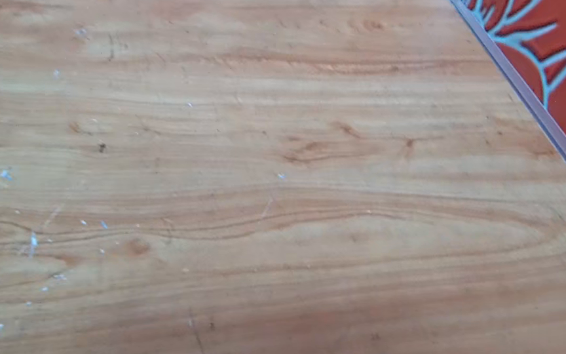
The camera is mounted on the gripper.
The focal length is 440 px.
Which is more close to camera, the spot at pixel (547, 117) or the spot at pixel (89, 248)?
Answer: the spot at pixel (89, 248)
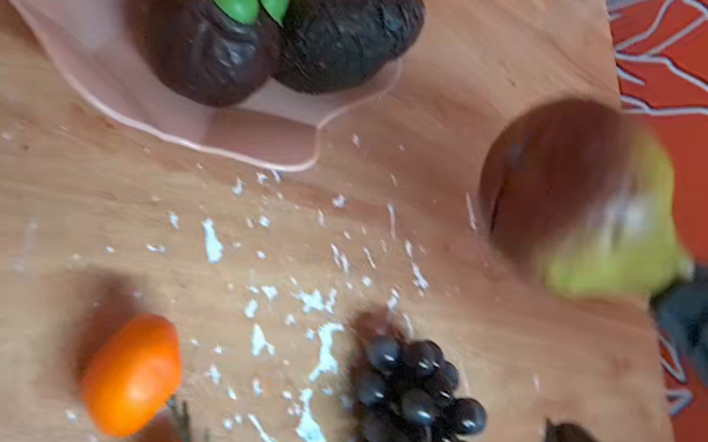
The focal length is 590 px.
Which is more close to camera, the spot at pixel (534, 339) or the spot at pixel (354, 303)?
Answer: the spot at pixel (354, 303)
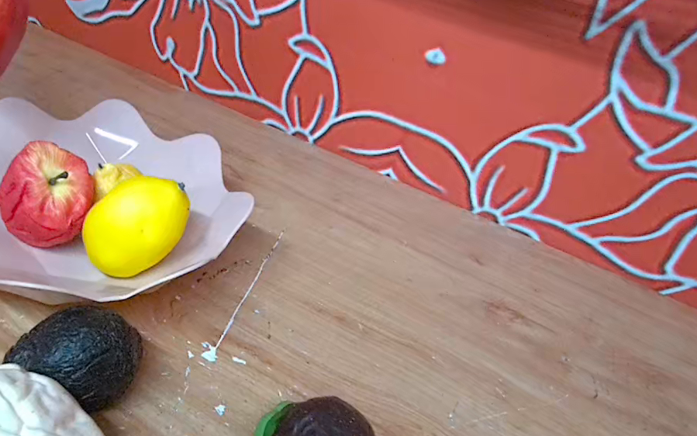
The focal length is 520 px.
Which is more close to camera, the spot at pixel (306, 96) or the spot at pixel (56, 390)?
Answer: the spot at pixel (56, 390)
